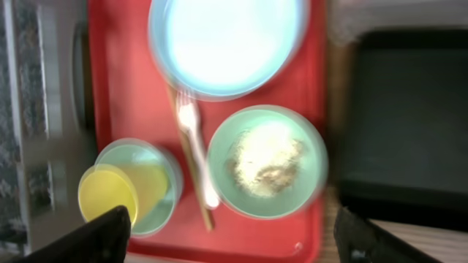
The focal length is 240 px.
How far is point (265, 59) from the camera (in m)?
0.279
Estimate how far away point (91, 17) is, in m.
0.325
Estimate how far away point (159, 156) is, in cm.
28.9
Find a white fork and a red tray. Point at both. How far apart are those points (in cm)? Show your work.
White fork: at (187, 109), depth ≈ 30.8 cm
Red tray: at (132, 107), depth ≈ 33.5 cm
Gap in the image plane ≈ 8.3 cm
Depth gap = 33.5 - 30.8 = 2.7 cm
Distance = √(gap in the image plane² + depth gap²) = √(8.3² + 2.7²) = 8.7 cm
